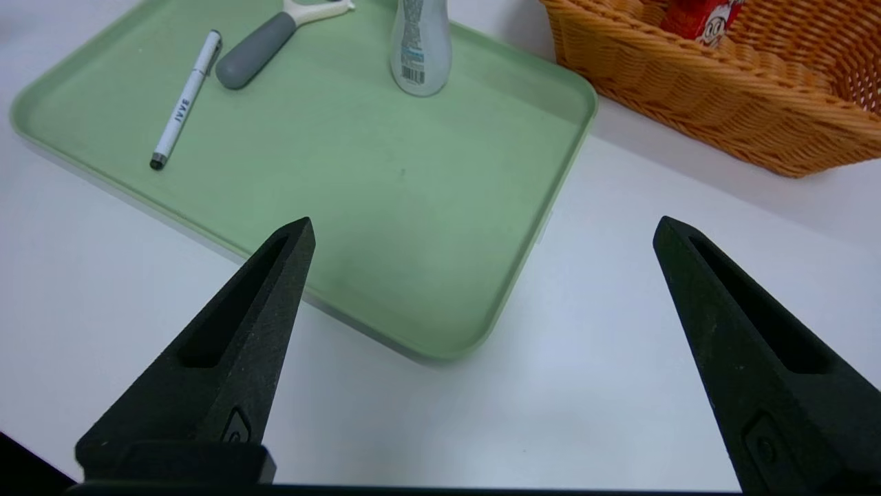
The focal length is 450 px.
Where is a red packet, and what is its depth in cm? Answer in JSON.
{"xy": [698, 19], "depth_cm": 33.7}
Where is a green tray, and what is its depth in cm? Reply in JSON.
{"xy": [420, 176], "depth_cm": 33.0}
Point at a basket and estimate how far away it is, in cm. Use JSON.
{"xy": [772, 97], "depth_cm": 27.8}
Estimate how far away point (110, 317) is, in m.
0.27
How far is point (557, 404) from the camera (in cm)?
26.8
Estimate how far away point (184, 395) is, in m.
0.07
